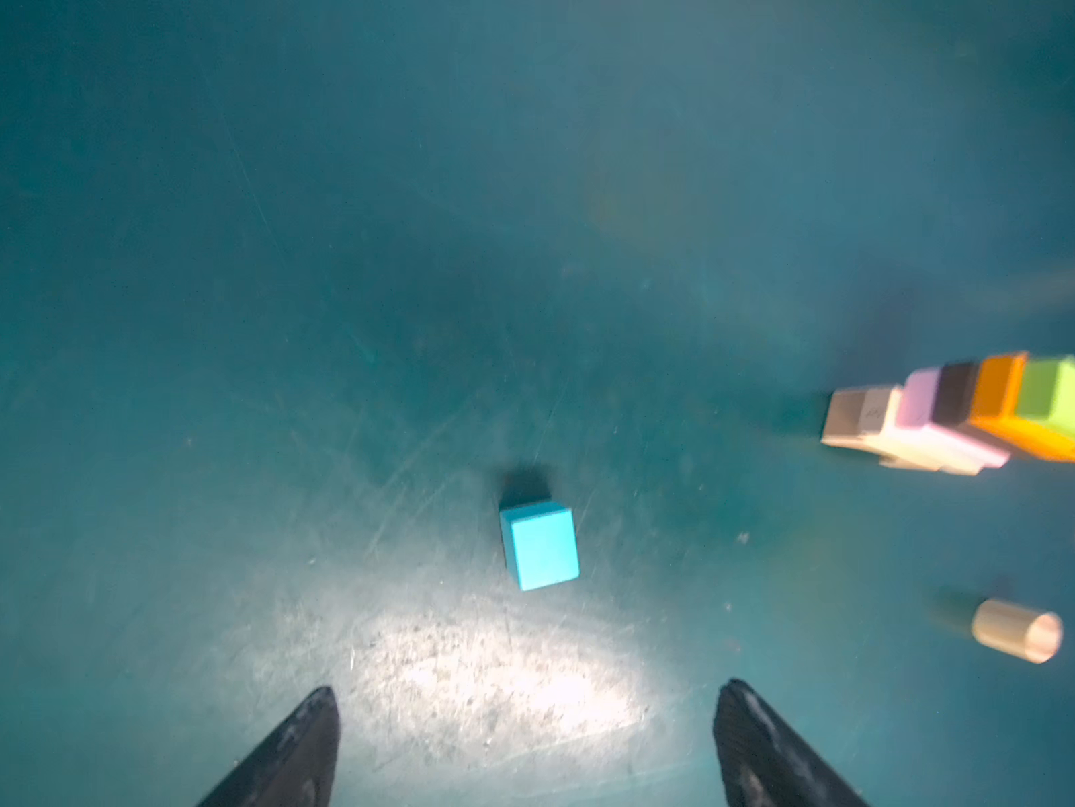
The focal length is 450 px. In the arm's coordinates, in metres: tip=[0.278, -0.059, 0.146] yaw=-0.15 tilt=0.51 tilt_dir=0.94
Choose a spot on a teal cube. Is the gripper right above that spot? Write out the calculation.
Teal cube: pixel (542, 556)
Where the gripper would land: (453, 548)
Gap right in the image ≈ 0.037 m
Gap up in the image ≈ 0.001 m
Image right, in the arm's axes = (cos(yaw), sin(yaw)) = (cos(-0.15), sin(-0.15)) = (0.989, -0.149)
Image up, in the arm's axes = (-sin(yaw), cos(yaw)) = (0.149, 0.989)
Move = gap right × image right + gap up × image up = 0.037 × (0.989, -0.149) + 0.001 × (0.149, 0.989) = (0.037, -0.005) m
Goal = tip + move = (0.278, -0.059) + (0.037, -0.005) = (0.315, -0.064) m
Distance to move = √(0.037² + (-0.005)²) = 0.037 m
Lined up (within 0.02 m)? 0.037 ≥ 0.02, so no
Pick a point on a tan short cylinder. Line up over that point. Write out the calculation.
Tan short cylinder: pixel (1021, 631)
Where the gripper would land: (453, 548)
Gap right in the image ≈ 0.362 m
Gap up in the image ≈ -0.067 m
Image right, in the arm's axes = (cos(yaw), sin(yaw)) = (cos(-0.15), sin(-0.15)) = (0.989, -0.149)
Image up, in the arm's axes = (-sin(yaw), cos(yaw)) = (0.149, 0.989)
Move = gap right × image right + gap up × image up = 0.362 × (0.989, -0.149) + (-0.067) × (0.149, 0.989) = (0.348, -0.120) m
Goal = tip + move = (0.278, -0.059) + (0.348, -0.120) = (0.626, -0.179) m
Distance to move = √(0.348² + (-0.120)²) = 0.368 m
Lined up already (within 0.02 m)? 0.368 ≥ 0.02, so no
